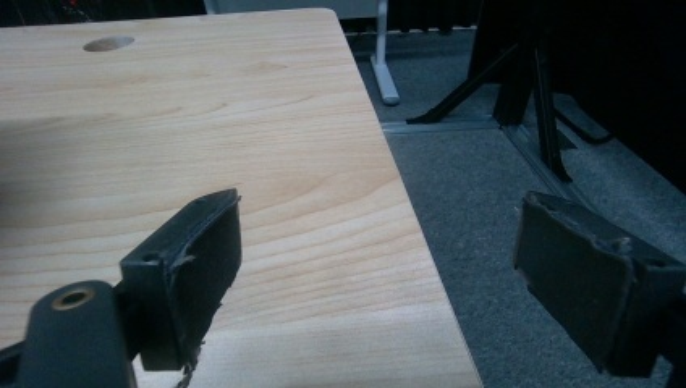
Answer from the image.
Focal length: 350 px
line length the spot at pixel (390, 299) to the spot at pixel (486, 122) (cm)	137.1
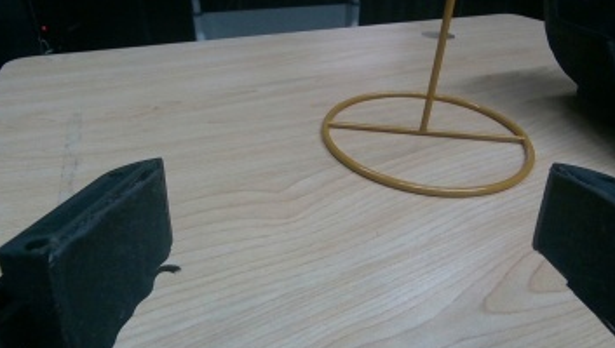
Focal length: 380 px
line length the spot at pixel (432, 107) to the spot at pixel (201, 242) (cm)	24.1
